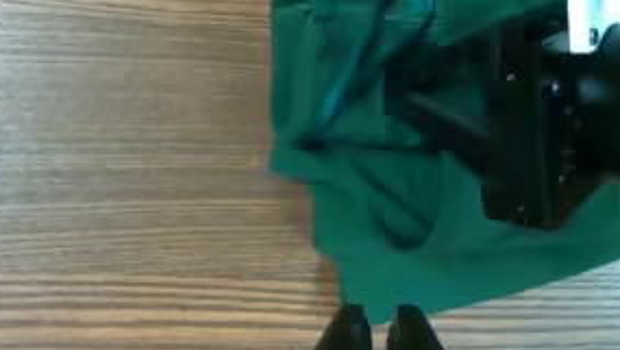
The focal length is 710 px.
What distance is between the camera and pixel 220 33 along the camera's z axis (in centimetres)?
34.2

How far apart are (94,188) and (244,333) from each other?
98 mm

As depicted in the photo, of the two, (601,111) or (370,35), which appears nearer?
(601,111)

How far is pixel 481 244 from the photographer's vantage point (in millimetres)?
359

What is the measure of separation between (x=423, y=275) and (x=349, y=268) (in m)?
0.039

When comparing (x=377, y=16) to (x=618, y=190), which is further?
(x=618, y=190)

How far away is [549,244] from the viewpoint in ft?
1.220

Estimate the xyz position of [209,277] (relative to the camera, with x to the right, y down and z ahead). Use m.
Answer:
(-0.046, 0.047, 0.348)

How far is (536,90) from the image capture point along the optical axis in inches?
8.71

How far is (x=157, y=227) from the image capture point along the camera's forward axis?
34.2 cm

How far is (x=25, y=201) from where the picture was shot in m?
0.330

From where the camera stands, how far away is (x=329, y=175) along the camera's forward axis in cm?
34.7

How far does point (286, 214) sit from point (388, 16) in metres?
0.108

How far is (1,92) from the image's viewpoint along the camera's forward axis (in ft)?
1.069

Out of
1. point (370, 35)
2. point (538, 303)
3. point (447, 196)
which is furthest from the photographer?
point (538, 303)

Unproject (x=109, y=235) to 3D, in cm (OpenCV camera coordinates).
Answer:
(-9.0, 2.7, 33.8)

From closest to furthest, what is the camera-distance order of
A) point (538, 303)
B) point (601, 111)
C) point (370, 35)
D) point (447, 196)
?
point (601, 111), point (370, 35), point (447, 196), point (538, 303)

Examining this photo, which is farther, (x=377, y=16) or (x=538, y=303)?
(x=538, y=303)

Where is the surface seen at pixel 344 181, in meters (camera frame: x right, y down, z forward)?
(0.018, 0.003, 0.347)

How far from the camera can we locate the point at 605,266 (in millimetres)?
388

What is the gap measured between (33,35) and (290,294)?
169 mm

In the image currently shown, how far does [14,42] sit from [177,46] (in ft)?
0.231

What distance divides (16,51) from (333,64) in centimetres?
14.2
